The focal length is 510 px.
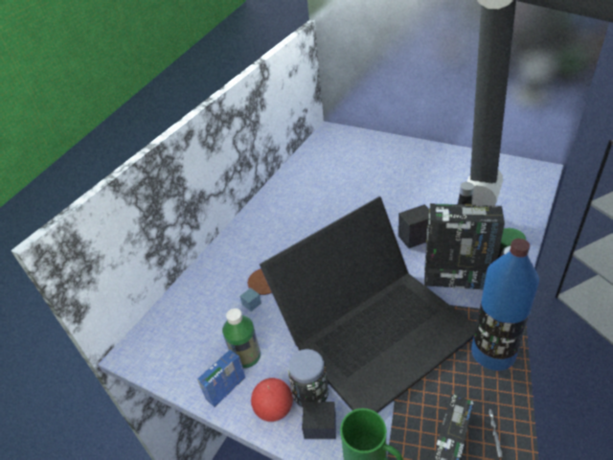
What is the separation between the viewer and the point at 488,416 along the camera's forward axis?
958 mm

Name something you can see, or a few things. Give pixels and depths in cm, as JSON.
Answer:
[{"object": "box", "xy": [414, 226], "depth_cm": 126.4}, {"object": "block", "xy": [250, 299], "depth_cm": 118.9}, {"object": "laptop", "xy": [363, 309], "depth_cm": 116.3}]

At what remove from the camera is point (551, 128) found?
1.457 metres

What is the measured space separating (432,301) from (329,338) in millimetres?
253

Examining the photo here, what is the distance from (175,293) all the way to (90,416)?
3.148ft

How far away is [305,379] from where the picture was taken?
934mm

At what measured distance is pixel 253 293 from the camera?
1202 millimetres

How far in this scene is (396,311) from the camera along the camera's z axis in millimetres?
1146

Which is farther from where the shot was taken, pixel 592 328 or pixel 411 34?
pixel 592 328

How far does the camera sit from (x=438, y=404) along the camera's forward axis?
985mm

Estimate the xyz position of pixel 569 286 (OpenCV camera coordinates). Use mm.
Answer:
(1109, 236, 2139)

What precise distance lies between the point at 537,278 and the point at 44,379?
193.6cm

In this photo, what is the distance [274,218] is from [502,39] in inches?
29.37

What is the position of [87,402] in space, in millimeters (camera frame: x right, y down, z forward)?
(-841, 664, 1947)

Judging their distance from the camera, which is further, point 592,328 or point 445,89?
point 592,328

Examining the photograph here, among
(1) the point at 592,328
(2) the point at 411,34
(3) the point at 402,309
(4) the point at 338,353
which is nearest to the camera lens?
(4) the point at 338,353

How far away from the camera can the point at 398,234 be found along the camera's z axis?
1.338 meters

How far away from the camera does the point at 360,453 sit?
838 mm
